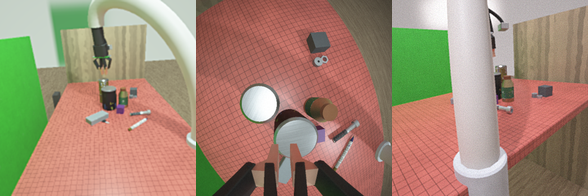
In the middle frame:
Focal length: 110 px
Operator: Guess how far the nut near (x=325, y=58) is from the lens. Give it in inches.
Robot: Estimated at 11.2 in.
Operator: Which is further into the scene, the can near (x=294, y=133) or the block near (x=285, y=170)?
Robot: The block is more distant.
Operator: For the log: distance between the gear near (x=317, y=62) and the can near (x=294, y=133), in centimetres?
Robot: Estimated: 18.3 cm.
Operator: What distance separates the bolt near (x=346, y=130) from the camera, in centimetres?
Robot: I'd estimate 28.6 cm.
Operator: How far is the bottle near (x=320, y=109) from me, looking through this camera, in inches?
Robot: It's roughly 7.7 in from the lens.
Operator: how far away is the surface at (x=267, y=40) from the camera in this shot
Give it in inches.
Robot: Maybe 10.4 in.
